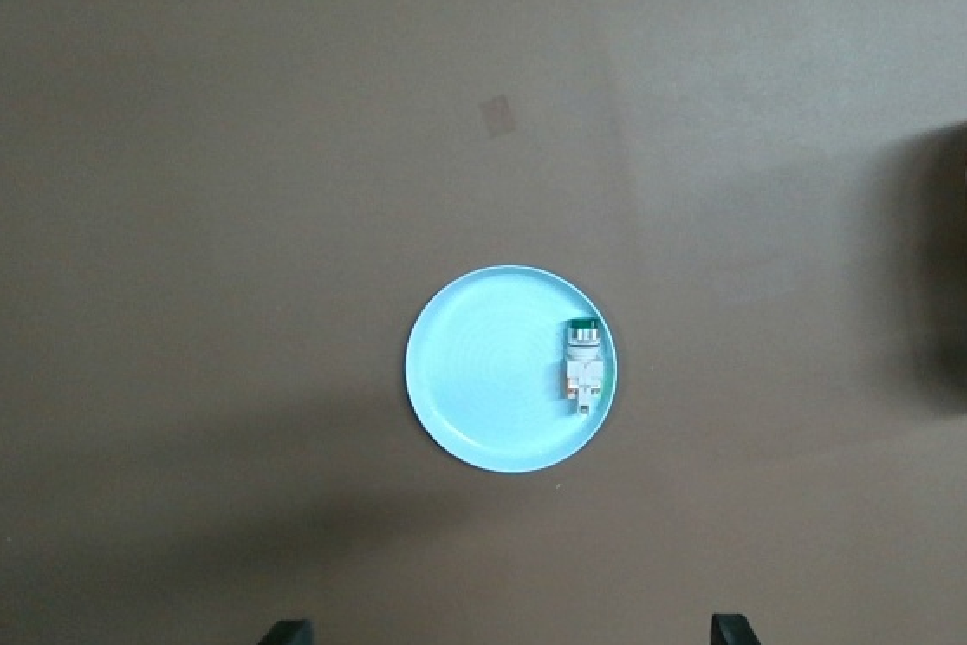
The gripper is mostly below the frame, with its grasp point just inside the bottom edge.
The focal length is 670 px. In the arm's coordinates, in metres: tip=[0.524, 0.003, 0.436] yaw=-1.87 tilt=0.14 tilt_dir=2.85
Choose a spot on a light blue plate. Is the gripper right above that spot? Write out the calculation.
Light blue plate: at (486, 349)
Going straight down, the gripper lands at: (546, 337)
Gap right in the picture ≈ -0.054 m
Gap up in the picture ≈ -0.010 m
Picture right, in the arm's axes = (cos(yaw), sin(yaw)) = (cos(-1.87), sin(-1.87)) = (-0.295, -0.956)
Picture up, in the arm's axes = (-sin(yaw), cos(yaw)) = (0.956, -0.295)
Move = gap right * picture right + gap up * picture up = -0.054 * (-0.295, -0.956) + (-0.010) * (0.956, -0.295) = (0.006, 0.055) m
Goal = tip + move = (0.524, 0.003) + (0.006, 0.055) = (0.530, 0.058) m
Length of the move = sqrt(0.006^2 + 0.055^2) = 0.055 m
Lined up (within 0.02 m)? 0.055 >= 0.02, so no
